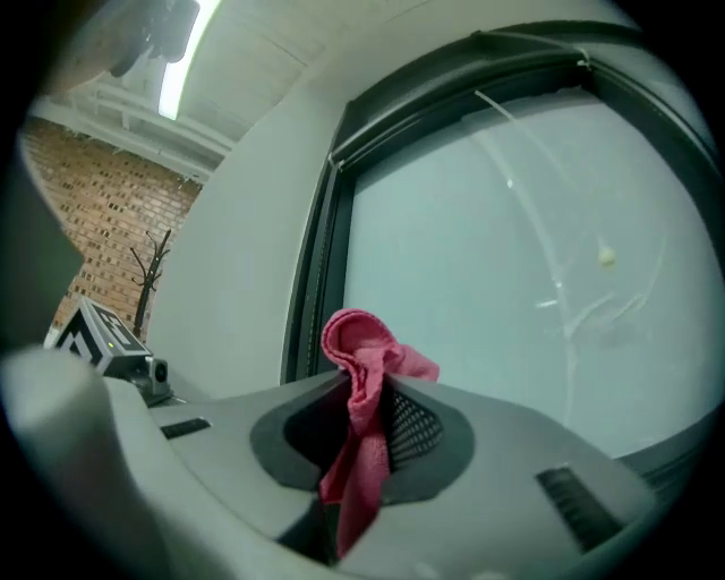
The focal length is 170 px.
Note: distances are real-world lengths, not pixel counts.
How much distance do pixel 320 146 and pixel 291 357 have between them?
765 mm

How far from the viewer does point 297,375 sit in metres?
0.320

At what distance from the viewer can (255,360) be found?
1.039 ft

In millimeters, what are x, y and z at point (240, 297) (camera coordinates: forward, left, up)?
(322, 265, -21)

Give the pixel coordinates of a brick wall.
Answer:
(108, 216)

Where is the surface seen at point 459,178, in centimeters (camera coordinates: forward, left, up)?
(28.3, -19.2, 22.0)

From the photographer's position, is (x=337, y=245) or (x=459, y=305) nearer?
(x=459, y=305)

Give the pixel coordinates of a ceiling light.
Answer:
(173,91)

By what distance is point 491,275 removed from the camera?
0.216 m

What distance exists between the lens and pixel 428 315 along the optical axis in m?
0.265

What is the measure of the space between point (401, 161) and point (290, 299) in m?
0.477

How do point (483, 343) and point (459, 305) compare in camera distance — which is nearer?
point (483, 343)

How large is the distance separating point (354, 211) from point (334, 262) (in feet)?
0.619

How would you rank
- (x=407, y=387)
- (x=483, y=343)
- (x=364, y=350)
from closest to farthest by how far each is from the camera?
(x=407, y=387)
(x=364, y=350)
(x=483, y=343)

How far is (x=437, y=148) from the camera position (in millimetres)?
336

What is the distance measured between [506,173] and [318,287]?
433 mm

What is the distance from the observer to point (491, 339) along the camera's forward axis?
196 mm

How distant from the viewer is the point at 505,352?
0.584ft

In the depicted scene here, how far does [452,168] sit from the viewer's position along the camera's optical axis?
298 millimetres
